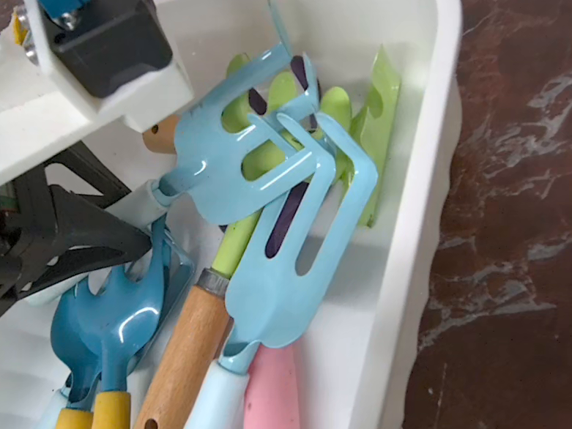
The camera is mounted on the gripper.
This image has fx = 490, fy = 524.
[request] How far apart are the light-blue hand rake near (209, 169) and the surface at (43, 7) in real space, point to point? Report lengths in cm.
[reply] 9.8
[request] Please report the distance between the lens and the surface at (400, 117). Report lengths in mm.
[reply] 244
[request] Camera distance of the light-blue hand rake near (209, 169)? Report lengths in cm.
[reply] 23.4
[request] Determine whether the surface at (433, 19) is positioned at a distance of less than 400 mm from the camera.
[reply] yes
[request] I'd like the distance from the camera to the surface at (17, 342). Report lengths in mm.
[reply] 293
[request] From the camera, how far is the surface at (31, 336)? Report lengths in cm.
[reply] 29.9
